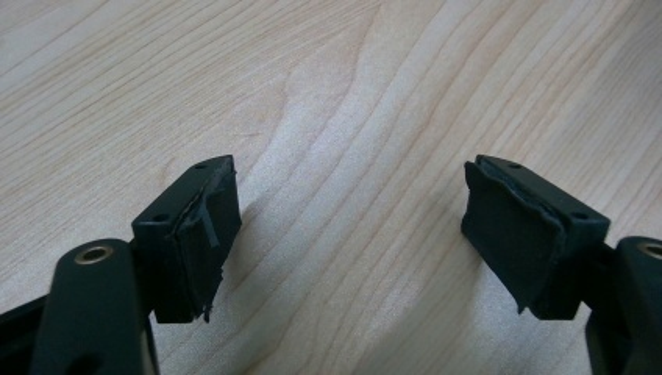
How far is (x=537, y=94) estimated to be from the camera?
12.7 cm

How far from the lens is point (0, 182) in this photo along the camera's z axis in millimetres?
109

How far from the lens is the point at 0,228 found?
0.338 ft

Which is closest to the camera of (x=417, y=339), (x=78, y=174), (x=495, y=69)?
(x=417, y=339)

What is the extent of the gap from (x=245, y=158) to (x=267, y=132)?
0.49 inches

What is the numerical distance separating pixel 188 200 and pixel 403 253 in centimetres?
6.2

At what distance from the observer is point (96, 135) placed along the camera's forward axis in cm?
11.7

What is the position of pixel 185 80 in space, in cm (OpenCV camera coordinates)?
(-5.5, -4.1, 12.8)

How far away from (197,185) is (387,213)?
5.7cm

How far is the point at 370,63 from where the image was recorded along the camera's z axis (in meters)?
0.132

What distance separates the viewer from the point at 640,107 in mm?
125

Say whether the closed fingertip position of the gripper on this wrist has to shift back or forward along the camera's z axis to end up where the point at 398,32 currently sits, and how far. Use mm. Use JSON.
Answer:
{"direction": "forward", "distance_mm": 32}

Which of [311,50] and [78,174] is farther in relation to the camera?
[311,50]

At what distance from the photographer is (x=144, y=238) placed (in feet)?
0.203

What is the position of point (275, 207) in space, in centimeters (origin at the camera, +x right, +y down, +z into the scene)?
(-1.8, 0.6, 10.7)

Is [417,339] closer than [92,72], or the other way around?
[417,339]

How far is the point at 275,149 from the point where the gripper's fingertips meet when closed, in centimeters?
2.6

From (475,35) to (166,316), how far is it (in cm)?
14.7

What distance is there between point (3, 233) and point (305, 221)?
9.2cm

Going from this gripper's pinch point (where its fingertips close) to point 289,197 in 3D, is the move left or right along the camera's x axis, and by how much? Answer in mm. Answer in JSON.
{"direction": "left", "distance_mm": 18}

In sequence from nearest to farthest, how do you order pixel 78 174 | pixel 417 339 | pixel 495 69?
pixel 417 339 < pixel 78 174 < pixel 495 69

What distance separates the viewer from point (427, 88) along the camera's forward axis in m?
0.127

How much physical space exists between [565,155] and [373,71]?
0.074 meters

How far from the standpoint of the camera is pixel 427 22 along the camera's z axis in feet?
0.466

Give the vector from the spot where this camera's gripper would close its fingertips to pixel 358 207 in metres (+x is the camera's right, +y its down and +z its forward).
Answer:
(0.004, 0.011, -0.001)

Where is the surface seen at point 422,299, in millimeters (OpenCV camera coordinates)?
(26, 31, 96)

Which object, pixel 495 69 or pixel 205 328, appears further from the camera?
pixel 495 69
